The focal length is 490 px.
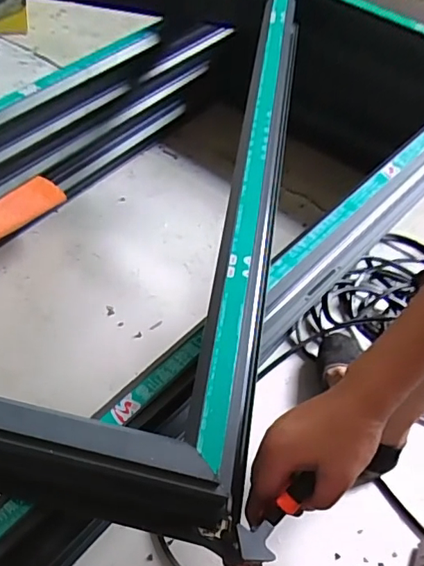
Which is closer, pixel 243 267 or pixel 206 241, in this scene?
pixel 243 267

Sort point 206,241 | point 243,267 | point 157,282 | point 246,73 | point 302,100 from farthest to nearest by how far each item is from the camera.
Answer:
point 246,73, point 302,100, point 206,241, point 157,282, point 243,267

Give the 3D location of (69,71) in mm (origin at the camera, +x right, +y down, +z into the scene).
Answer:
(-243, -315, 890)

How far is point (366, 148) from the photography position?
1361 mm

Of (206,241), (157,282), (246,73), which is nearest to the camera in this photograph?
(157,282)

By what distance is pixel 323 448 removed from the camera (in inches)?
15.28

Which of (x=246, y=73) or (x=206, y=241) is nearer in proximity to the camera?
(x=206, y=241)

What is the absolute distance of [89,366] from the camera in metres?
0.824

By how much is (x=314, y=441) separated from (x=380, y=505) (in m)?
0.447

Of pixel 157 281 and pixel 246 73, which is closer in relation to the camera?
pixel 157 281

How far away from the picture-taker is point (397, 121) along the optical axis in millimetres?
1345

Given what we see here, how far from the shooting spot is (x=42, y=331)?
85.2cm

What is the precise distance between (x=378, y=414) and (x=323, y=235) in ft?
1.212

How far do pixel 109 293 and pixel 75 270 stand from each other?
0.088 meters

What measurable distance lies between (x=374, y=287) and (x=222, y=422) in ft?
2.433

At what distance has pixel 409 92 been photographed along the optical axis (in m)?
1.319

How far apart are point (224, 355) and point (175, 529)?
16.4 centimetres

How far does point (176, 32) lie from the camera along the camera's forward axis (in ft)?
3.511

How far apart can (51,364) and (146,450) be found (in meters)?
0.498

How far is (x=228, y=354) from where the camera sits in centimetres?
46.4

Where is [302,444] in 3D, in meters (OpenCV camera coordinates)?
(0.071, 0.129, 0.390)

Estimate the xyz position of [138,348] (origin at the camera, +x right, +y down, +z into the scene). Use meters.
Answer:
(-0.132, 0.120, 0.869)

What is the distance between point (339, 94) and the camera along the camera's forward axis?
127.8cm
